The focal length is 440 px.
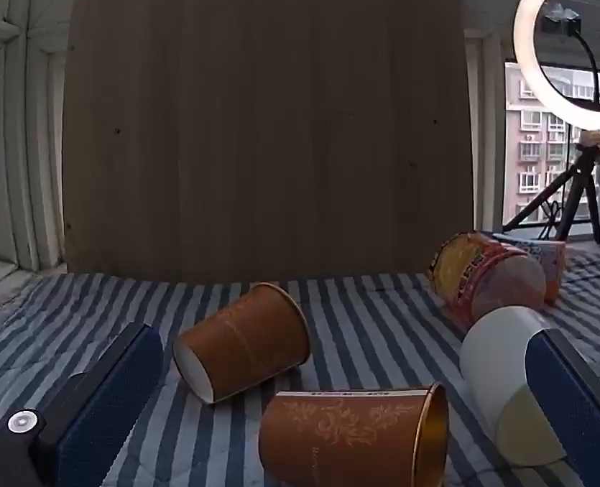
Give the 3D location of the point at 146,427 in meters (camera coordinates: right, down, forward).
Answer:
(-0.101, 0.121, 0.260)

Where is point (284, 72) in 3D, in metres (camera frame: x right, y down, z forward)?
(-0.021, -0.205, 0.506)

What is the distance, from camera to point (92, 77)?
501 mm

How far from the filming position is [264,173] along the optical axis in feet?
1.714

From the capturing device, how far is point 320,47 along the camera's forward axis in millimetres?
502

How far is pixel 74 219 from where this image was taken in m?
0.527

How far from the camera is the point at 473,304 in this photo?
339 mm

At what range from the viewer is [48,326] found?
1.281 ft

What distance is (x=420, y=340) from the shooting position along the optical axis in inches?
14.47

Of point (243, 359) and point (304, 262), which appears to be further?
point (304, 262)

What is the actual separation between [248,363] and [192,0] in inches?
17.55

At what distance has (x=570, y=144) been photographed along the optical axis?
538 mm

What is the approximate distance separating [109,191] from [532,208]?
60.1cm

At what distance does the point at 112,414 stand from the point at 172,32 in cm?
51.9

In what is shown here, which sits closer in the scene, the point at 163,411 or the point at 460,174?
the point at 163,411

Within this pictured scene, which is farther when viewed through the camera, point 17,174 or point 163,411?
point 17,174

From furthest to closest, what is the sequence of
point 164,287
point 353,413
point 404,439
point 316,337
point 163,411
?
1. point 164,287
2. point 316,337
3. point 163,411
4. point 353,413
5. point 404,439

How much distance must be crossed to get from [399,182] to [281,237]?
159 mm

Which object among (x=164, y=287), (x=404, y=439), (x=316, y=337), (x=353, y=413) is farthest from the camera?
(x=164, y=287)

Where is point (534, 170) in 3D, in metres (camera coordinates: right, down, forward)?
(0.365, -0.108, 0.615)

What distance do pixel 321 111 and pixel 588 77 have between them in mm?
417

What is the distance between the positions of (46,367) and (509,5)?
0.712m

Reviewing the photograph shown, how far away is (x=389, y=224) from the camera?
0.535m
